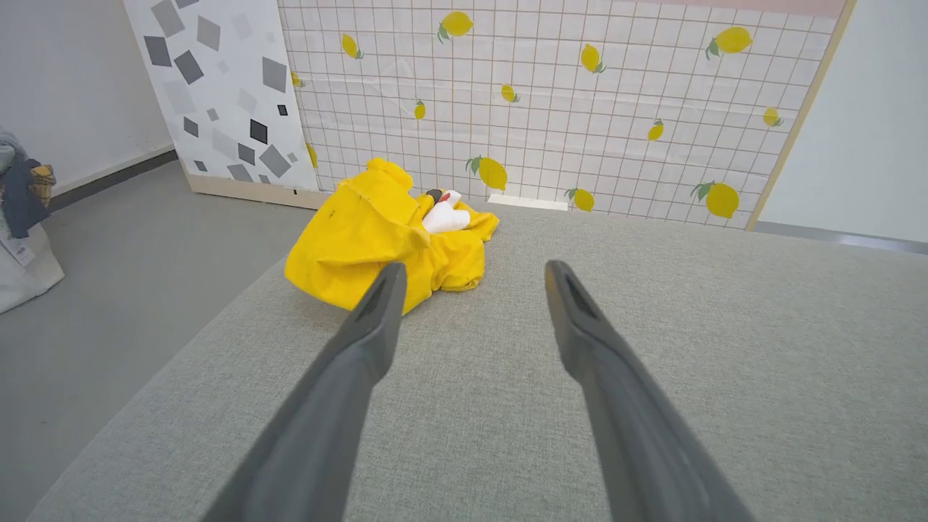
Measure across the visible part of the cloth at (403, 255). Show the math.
Actual size ≈ 15.5 cm
Edges: (318, 211), (468, 289)
Size in pixels = √((468 - 318)² + (289 - 211)²) = 169 px
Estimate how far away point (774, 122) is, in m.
0.765
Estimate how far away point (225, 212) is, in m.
1.248
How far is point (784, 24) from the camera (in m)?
0.673
